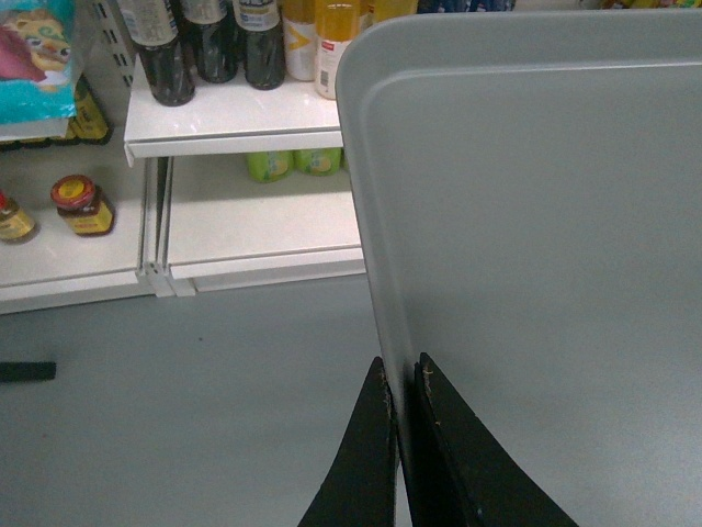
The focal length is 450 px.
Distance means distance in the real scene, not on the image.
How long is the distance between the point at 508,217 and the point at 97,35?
3.186 feet

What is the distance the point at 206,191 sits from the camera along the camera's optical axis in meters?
0.945

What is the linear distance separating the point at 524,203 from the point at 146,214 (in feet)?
3.038

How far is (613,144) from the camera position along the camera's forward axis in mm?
143

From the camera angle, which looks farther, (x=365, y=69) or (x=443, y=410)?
(x=365, y=69)

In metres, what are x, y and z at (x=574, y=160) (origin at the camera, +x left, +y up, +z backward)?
(-0.068, 0.035, -0.138)

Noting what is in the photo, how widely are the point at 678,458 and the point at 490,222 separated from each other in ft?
0.237

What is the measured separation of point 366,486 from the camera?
2.50 inches

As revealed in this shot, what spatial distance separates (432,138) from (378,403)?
0.298 feet

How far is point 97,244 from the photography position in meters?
0.862

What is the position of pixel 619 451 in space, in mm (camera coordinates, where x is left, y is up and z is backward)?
(-61, -42, -102)

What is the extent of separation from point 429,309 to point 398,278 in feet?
0.038

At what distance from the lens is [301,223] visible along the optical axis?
0.920 meters

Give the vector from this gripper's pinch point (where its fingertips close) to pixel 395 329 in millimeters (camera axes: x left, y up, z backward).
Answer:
(0, 9, 0)

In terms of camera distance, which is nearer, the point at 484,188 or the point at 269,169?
the point at 484,188

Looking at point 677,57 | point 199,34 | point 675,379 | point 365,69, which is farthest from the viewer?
point 199,34

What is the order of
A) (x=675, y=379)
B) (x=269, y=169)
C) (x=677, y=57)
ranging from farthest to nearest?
(x=269, y=169), (x=677, y=57), (x=675, y=379)

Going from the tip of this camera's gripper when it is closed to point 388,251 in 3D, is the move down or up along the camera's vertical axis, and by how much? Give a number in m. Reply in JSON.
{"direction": "up", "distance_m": 0.028}

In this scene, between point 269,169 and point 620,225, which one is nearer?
point 620,225

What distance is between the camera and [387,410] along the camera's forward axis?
0.255 ft

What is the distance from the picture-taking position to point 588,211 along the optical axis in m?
0.127

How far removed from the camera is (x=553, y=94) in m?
0.150

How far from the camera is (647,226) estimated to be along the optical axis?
0.410 feet

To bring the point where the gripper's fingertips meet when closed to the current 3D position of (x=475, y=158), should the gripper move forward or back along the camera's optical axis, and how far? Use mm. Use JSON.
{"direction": "forward", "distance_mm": 36}

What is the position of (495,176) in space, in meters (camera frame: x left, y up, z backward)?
(-0.042, 0.029, -0.133)

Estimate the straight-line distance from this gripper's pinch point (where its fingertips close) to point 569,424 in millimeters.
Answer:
44

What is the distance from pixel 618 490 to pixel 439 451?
0.172ft
